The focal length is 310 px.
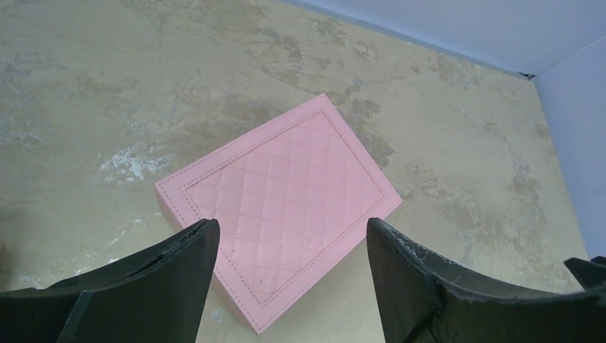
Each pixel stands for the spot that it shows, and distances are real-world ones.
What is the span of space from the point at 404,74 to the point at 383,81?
0.06m

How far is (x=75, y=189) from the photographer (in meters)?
0.35

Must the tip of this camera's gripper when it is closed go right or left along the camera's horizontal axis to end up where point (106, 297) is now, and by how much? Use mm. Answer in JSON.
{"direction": "left", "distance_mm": 35}

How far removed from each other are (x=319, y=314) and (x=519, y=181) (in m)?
0.53

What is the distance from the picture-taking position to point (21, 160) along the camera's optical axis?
1.112 feet

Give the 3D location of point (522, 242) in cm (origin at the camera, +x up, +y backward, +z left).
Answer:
(-13.3, -59.2, -41.8)

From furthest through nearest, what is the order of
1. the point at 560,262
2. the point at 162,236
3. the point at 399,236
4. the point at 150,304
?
1. the point at 560,262
2. the point at 162,236
3. the point at 399,236
4. the point at 150,304

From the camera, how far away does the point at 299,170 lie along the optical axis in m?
0.34

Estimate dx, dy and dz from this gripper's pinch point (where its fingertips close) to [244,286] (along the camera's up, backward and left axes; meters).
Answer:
(-0.079, -0.136, 0.051)

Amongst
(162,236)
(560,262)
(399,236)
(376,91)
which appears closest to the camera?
(399,236)

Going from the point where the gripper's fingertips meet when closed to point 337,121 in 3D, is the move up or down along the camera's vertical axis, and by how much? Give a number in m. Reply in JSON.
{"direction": "up", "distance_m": 0.091}

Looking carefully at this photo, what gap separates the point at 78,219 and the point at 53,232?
0.083 feet

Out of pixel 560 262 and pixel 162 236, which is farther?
pixel 560 262

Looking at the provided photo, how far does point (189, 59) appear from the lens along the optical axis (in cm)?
45.4

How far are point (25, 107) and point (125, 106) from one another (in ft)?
0.34

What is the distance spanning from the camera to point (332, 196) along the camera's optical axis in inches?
13.75

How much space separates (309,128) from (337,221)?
0.373 feet

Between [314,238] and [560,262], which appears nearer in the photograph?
[314,238]

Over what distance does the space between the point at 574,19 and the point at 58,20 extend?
0.95 meters

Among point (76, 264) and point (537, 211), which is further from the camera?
point (537, 211)

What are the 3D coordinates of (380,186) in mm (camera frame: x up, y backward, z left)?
(-14, -378, -90)

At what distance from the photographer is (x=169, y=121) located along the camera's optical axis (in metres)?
0.41

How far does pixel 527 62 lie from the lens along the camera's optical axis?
0.78 meters

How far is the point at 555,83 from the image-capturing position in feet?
2.56

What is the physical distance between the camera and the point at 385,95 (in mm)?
581

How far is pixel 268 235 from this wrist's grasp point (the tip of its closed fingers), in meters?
0.17

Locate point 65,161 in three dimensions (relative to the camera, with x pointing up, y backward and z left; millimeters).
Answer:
(15, -354, 283)
